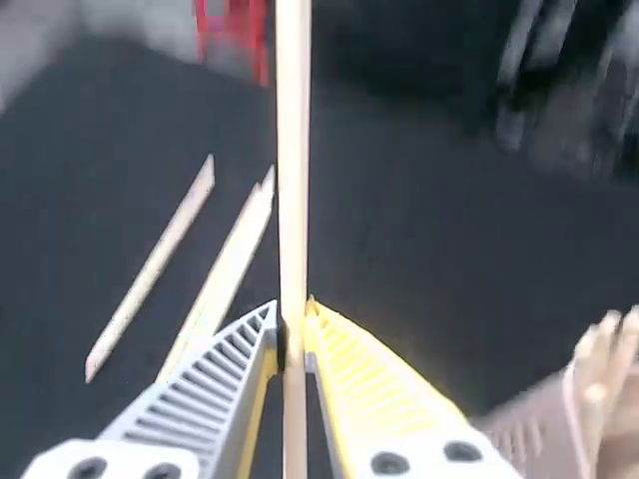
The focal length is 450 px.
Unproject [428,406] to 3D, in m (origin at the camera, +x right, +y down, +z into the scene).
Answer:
(0.023, 0.033, 0.087)

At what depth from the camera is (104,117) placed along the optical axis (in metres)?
0.463

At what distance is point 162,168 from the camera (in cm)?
43.2

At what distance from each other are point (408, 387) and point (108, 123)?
0.451 m

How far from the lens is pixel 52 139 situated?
1.464ft

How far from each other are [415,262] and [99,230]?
0.898ft

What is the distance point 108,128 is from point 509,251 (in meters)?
0.398

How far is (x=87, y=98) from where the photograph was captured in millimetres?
475

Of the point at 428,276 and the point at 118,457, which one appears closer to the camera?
the point at 118,457

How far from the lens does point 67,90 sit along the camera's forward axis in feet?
1.577

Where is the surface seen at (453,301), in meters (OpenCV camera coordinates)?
(0.117, 0.055, 0.366)

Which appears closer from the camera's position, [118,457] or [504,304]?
[118,457]

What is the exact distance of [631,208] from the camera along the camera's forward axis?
0.420m

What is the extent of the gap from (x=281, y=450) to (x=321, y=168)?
248 millimetres

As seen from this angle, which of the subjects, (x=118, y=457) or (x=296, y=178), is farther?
(x=296, y=178)

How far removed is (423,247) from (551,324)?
11.4 cm

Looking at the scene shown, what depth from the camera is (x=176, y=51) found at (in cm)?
51.8

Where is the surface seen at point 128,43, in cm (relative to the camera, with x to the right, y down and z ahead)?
(-20.7, -21.9, 52.3)

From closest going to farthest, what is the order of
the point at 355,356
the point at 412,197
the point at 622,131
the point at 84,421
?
the point at 355,356, the point at 84,421, the point at 412,197, the point at 622,131

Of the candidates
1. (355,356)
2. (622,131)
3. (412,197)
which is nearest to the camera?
(355,356)

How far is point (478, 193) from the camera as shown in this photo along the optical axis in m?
0.424

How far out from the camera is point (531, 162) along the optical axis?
0.445 meters

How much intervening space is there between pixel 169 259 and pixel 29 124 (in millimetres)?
222
